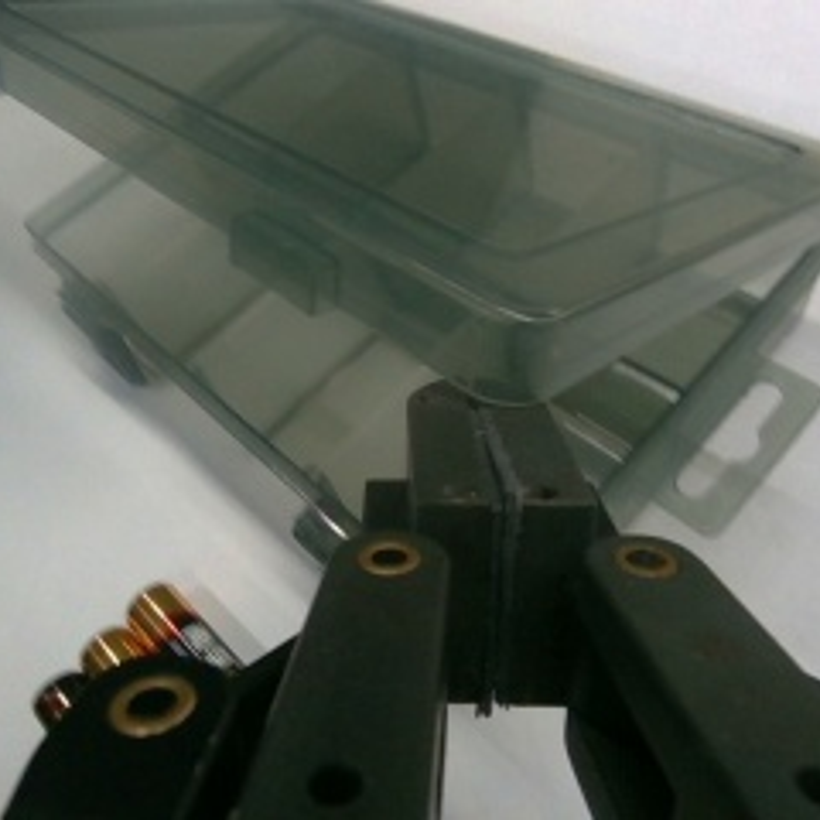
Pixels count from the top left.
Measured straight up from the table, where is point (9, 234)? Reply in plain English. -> Point (9, 234) is 0.0 centimetres above the table.
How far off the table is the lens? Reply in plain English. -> The camera is 17.5 centimetres above the table.
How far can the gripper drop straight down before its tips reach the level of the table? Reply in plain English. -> The tool tip's height over the table is 7.8 centimetres.
